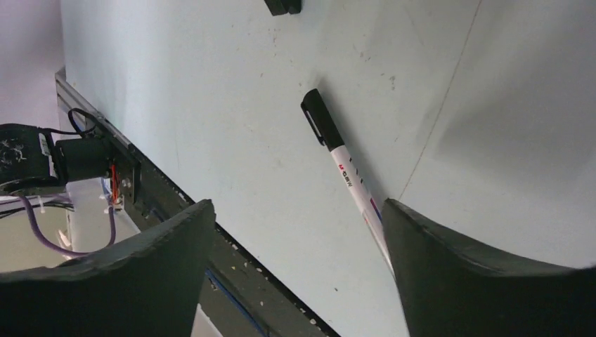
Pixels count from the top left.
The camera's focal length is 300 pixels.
Prompt: What's the horizontal offset of the marker from the tool tip in this view, in inches?
Response: right 0.4 inches

Prompt: How far must you still advance to be level with the marker, in inches?
Response: 3.0 inches

